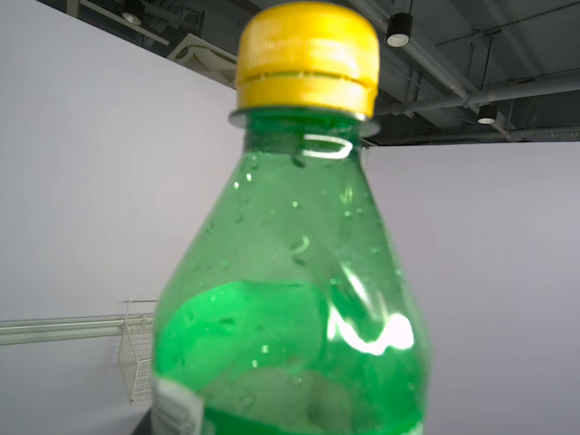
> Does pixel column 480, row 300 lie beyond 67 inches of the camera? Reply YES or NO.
NO
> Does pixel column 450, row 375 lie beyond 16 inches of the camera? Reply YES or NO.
YES
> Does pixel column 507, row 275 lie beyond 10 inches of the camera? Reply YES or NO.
YES
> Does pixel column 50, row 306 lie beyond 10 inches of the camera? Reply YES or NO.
YES
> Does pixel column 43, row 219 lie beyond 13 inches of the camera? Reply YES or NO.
YES
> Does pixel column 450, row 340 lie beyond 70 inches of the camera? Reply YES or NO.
NO
